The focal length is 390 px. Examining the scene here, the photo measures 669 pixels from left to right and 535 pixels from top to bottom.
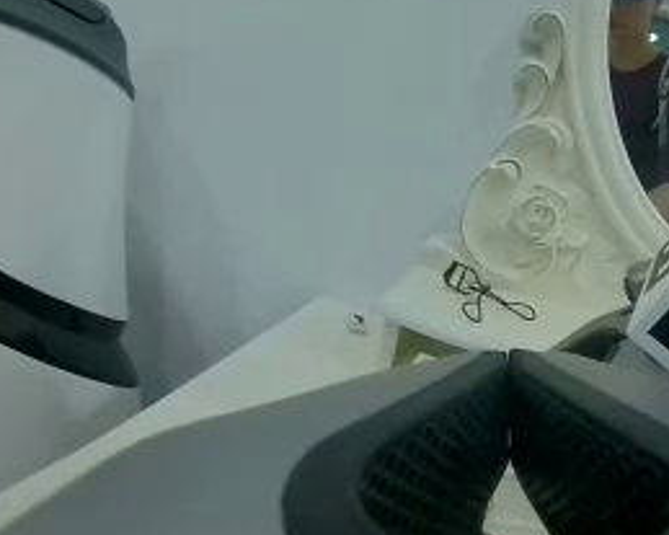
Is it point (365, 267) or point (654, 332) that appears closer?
point (654, 332)

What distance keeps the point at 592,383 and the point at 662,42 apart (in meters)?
0.480

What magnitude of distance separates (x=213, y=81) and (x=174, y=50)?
110 mm

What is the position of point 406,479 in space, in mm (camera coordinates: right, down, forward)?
(12, 43, 79)

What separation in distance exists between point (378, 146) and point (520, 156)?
0.182m

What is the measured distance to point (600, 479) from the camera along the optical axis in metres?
0.068

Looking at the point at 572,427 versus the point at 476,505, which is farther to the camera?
the point at 476,505

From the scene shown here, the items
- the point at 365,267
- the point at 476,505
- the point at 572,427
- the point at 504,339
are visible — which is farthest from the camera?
the point at 365,267

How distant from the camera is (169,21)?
2.000ft

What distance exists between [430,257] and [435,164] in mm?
113

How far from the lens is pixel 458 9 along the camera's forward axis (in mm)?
388

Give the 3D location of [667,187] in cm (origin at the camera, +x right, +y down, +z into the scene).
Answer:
(37.9, -7.7, 33.6)

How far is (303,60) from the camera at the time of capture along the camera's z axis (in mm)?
504

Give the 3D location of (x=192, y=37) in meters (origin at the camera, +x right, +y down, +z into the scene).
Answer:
(-0.251, -0.342, 0.590)

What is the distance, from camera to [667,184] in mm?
336

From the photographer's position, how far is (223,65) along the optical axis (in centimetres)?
57.0

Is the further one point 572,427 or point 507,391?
point 507,391

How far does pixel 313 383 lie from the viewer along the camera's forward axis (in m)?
0.392

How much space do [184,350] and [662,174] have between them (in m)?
0.796

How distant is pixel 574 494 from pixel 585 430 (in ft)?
0.067

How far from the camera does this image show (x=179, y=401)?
0.343 meters

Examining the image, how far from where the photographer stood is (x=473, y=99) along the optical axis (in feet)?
1.341

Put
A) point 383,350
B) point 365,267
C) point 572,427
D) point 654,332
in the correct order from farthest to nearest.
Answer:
1. point 365,267
2. point 383,350
3. point 654,332
4. point 572,427
